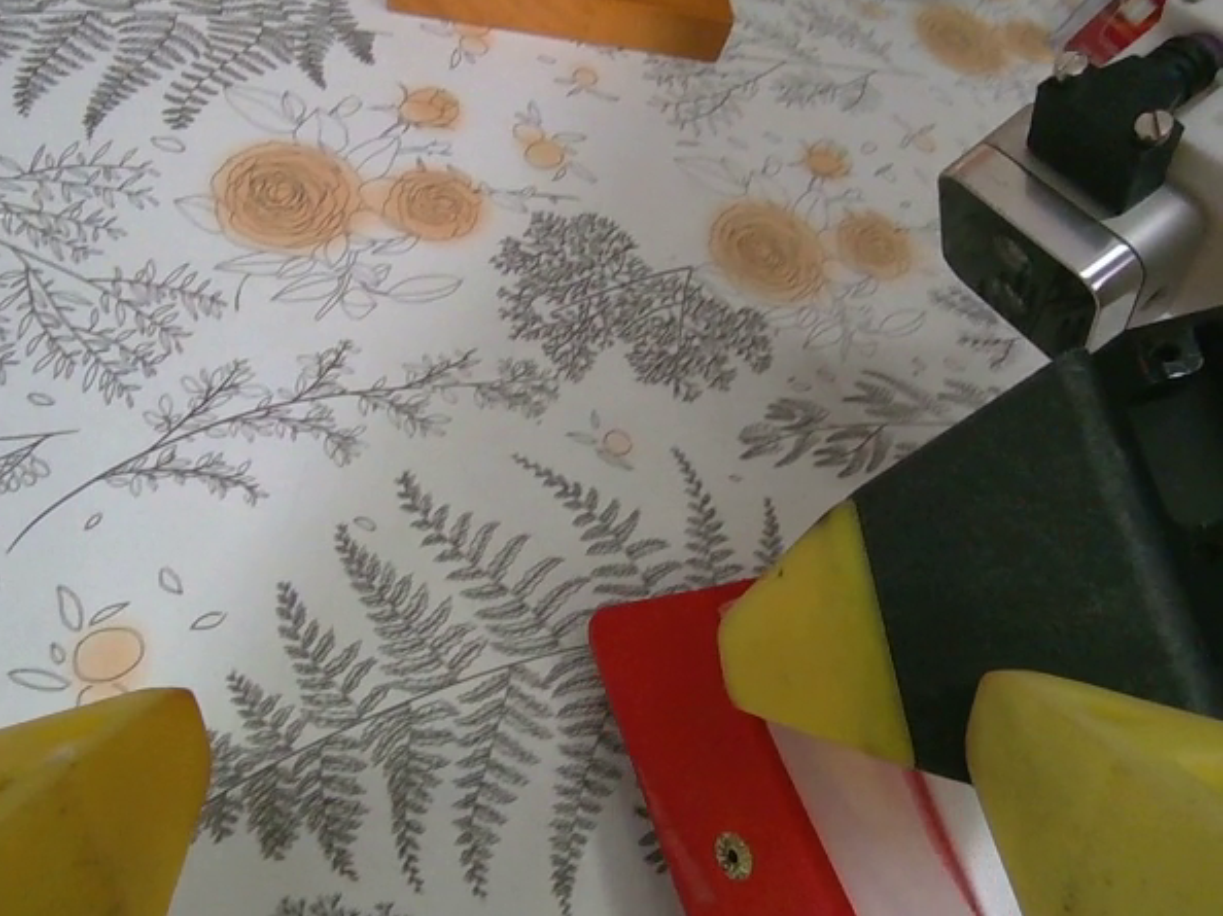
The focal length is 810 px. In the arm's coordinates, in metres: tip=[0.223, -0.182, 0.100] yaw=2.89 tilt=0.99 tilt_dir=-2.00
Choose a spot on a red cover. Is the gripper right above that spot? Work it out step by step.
Red cover: pixel (713, 774)
Spot straight below the gripper: (479, 790)
Gap right in the image ≈ 0.046 m
Gap up in the image ≈ 0.002 m
Image right, in the arm's axes = (cos(yaw), sin(yaw)) = (cos(2.89), sin(2.89)) = (-0.969, 0.249)
Image up, in the arm's axes = (-sin(yaw), cos(yaw)) = (-0.249, -0.969)
Move = gap right * image right + gap up * image up = 0.046 * (-0.969, 0.249) + 0.002 * (-0.249, -0.969) = (-0.045, 0.010) m
New position = tip + move = (0.223, -0.182) + (-0.045, 0.010) = (0.178, -0.172) m
Length of the move = sqrt((-0.045)^2 + 0.010^2) = 0.046 m
Lined up (within 0.02 m)? 0.046 >= 0.02, so no
